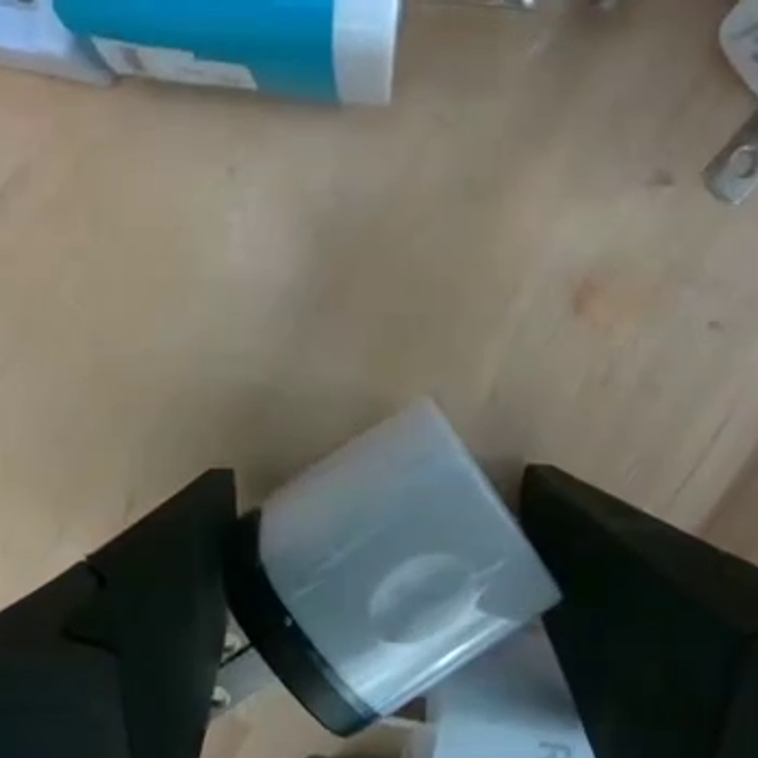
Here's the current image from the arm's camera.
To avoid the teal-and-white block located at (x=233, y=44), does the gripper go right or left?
right

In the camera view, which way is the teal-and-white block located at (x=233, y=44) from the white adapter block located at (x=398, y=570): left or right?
left

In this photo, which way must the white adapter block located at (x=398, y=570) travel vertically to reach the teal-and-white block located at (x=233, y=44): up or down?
up

